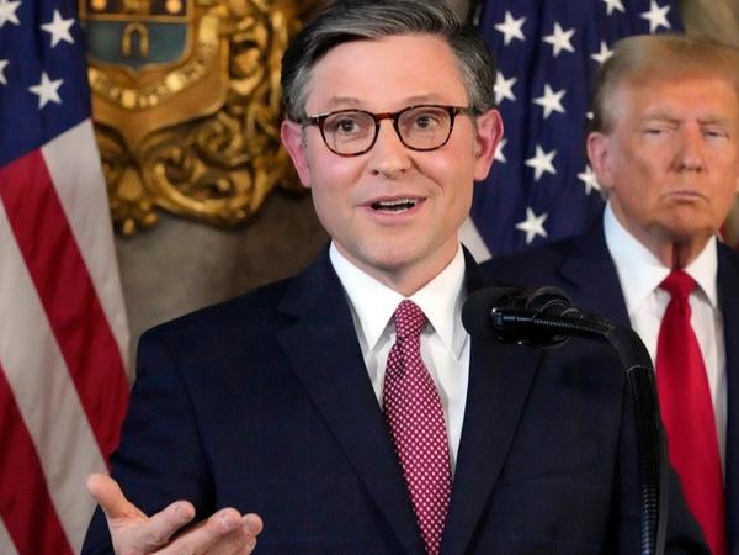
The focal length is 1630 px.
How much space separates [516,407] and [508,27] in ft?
6.40

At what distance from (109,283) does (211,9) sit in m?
0.68

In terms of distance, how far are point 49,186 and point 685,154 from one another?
1.35m

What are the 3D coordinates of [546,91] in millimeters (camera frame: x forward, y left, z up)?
(3882, -423, 444)

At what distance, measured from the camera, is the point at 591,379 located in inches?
85.0

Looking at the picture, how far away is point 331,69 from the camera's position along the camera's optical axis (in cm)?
218

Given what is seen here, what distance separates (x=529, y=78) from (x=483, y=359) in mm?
1879

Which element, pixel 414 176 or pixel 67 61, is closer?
pixel 414 176

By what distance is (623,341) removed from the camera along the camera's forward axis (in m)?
1.60

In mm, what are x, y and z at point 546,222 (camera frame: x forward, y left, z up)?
(3851, -420, 130)

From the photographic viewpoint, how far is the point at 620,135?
329 cm

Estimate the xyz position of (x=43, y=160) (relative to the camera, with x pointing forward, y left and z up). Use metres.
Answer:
(3.52, 0.70, 0.25)

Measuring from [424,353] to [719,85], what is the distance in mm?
1303

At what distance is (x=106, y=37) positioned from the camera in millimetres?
3686

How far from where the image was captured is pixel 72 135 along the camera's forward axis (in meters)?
3.51

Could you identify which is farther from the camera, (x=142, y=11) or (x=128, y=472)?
(x=142, y=11)

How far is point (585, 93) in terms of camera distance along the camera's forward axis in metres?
3.89

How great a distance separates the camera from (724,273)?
10.6 feet

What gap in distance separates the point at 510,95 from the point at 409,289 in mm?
1757

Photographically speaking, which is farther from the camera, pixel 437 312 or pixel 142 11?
pixel 142 11

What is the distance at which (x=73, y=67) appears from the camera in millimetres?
3506
